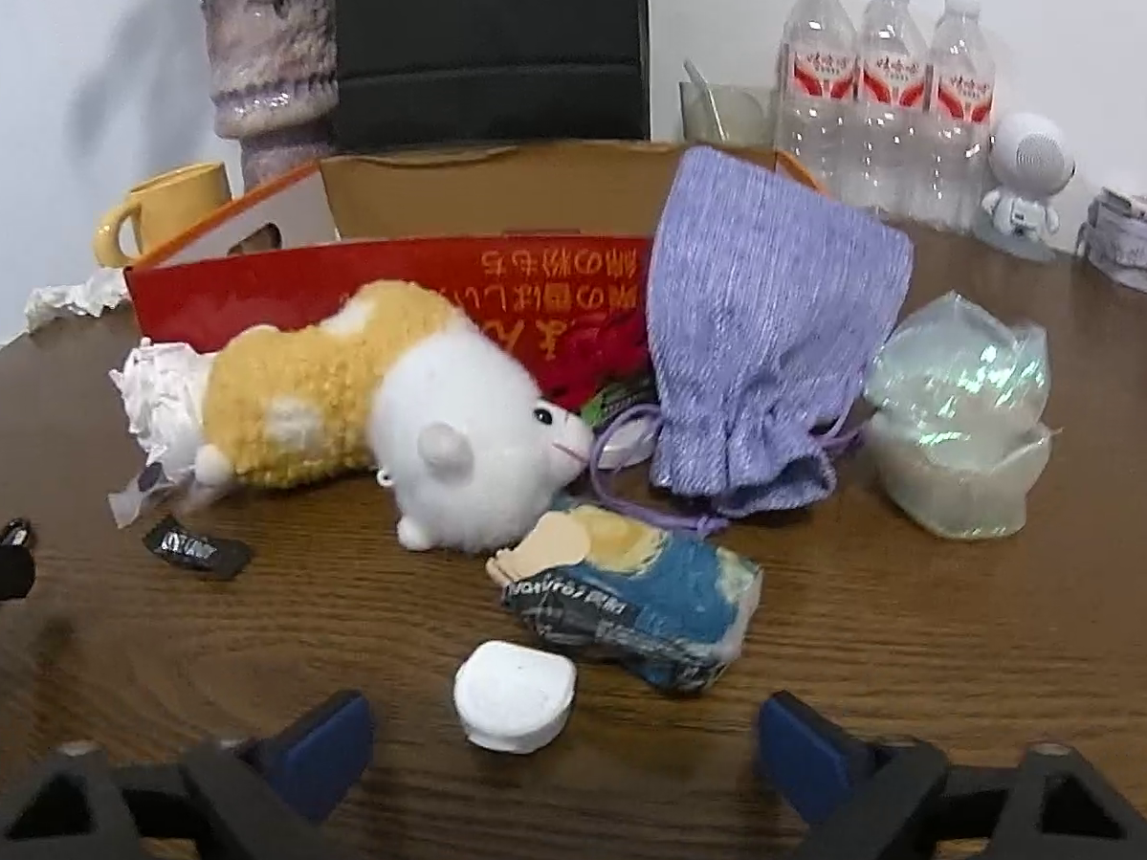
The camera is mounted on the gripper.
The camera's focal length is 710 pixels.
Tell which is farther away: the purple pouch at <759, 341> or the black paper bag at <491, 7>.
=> The black paper bag.
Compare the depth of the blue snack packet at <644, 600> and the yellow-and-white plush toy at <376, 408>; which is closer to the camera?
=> The blue snack packet.
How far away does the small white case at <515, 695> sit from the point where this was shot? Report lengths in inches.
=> 6.5 inches.
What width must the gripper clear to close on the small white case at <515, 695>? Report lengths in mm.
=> 29 millimetres.
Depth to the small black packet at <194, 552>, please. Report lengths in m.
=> 0.214 metres.
